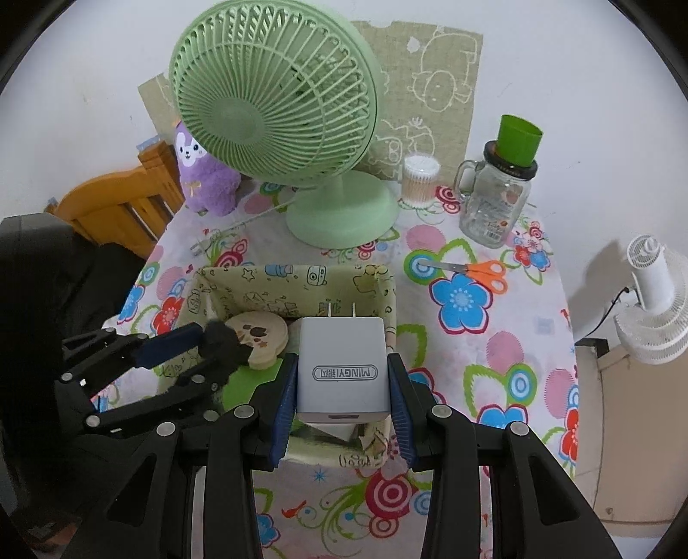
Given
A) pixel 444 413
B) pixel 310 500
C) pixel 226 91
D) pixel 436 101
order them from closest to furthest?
1. pixel 444 413
2. pixel 226 91
3. pixel 310 500
4. pixel 436 101

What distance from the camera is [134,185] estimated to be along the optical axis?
17.95 inches

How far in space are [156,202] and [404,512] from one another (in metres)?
0.782

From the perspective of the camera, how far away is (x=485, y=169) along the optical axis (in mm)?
261

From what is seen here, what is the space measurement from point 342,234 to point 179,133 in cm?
34.1

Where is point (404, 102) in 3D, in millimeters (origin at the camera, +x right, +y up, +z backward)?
(92, 283, -309)

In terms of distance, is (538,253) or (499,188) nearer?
(499,188)

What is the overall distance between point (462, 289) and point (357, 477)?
0.250m

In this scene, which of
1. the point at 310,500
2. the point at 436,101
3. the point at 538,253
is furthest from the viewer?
the point at 538,253

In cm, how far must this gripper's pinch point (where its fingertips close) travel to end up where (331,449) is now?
7.8

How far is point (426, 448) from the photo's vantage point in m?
0.065

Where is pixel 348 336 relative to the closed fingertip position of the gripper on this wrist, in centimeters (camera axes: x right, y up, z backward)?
(0.2, 1.8, 1.4)

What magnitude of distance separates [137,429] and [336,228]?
0.329 m

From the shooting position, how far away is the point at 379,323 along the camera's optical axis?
120mm

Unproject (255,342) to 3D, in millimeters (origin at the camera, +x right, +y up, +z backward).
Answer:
(-81, -45, -238)

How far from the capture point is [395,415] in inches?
3.56

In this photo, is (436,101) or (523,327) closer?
(523,327)

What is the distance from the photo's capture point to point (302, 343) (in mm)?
114

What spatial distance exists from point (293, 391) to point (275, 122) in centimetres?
18.7

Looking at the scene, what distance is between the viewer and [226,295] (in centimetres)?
26.8

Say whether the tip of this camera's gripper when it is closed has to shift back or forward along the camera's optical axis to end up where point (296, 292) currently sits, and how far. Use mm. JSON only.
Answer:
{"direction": "forward", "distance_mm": 115}

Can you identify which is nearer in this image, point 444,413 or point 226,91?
point 444,413

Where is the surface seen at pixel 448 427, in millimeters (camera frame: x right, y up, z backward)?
(32, -40, -68)

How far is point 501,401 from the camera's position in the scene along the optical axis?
23.3cm

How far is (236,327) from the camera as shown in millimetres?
255

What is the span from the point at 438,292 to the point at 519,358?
0.131m

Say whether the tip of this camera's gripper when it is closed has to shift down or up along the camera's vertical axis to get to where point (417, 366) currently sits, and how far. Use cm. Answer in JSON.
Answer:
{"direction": "down", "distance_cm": 4.0}
